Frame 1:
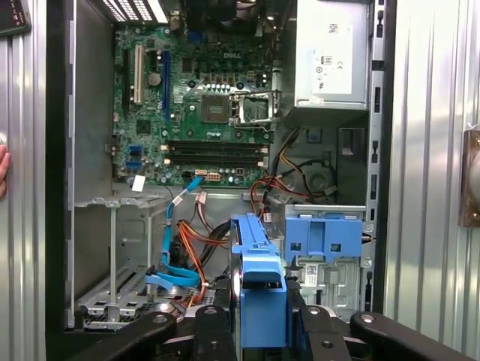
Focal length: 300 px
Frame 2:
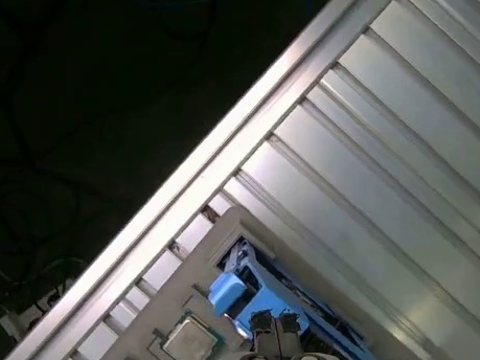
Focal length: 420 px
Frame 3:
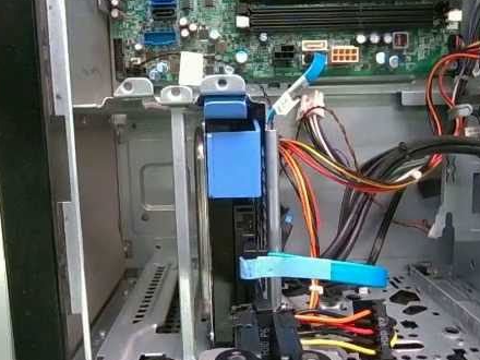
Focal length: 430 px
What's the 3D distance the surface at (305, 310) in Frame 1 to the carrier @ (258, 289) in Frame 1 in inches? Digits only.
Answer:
1.2
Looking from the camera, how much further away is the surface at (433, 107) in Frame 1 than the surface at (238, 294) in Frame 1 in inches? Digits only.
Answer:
13.5
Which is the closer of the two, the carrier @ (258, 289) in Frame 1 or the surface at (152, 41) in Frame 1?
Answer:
carrier @ (258, 289) in Frame 1
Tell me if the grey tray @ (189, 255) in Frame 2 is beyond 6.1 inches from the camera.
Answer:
yes
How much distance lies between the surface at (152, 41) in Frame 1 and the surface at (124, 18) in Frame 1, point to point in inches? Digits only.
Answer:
2.0
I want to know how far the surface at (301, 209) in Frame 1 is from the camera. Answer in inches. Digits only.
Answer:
12.6
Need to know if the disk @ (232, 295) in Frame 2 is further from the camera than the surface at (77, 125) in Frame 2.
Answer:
no
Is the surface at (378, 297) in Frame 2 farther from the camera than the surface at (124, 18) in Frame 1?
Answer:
no
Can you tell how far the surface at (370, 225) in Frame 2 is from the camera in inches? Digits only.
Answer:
13.3
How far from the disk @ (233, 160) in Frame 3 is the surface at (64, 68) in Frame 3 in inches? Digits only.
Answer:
2.9
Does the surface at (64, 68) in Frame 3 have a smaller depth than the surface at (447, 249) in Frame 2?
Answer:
yes
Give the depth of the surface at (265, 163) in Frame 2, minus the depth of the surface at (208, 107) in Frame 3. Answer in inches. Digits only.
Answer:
6.8
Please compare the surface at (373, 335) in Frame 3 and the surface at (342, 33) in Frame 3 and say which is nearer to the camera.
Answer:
surface at (373, 335) in Frame 3
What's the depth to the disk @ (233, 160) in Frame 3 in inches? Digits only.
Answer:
7.0
